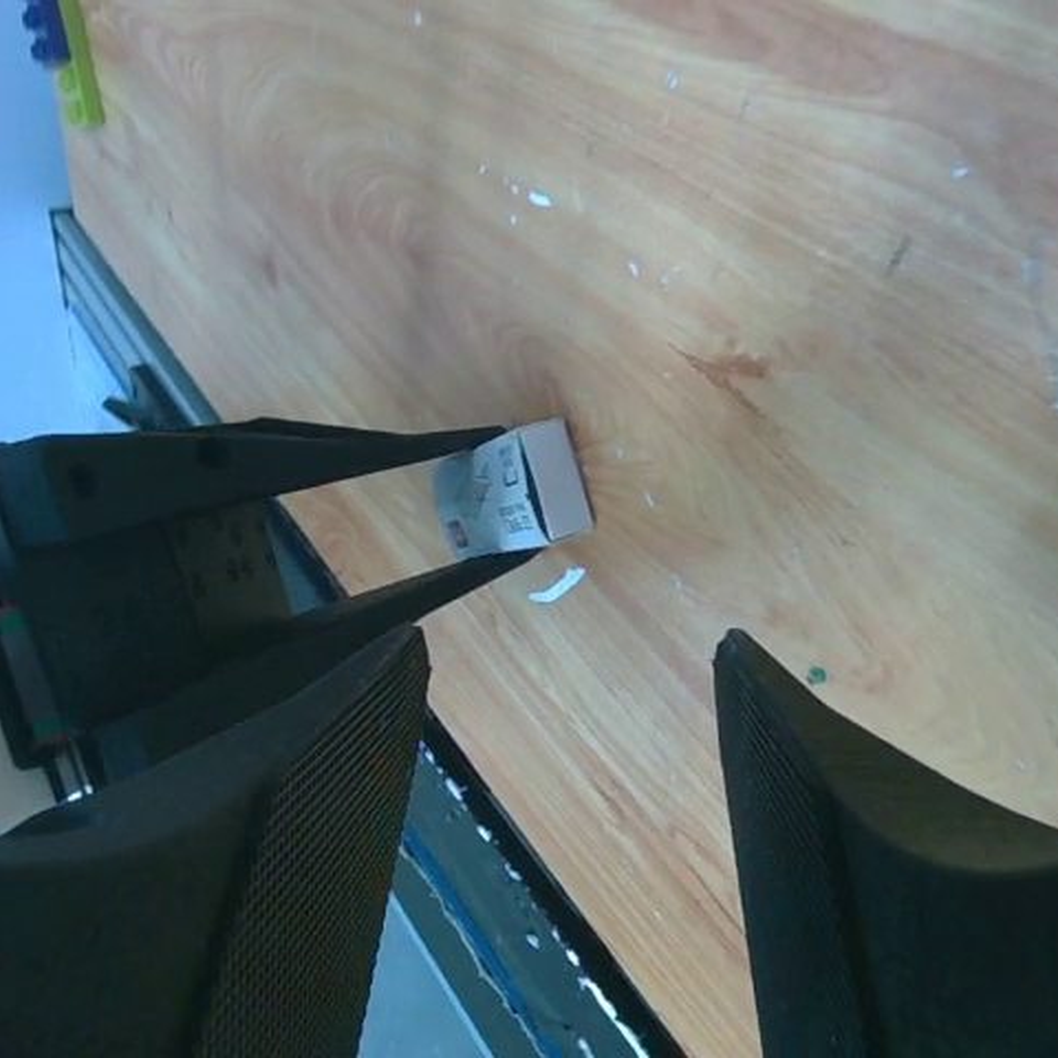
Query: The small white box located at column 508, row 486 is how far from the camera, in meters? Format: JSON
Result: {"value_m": 0.250}
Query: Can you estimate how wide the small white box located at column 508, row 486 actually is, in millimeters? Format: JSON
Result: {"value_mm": 29}
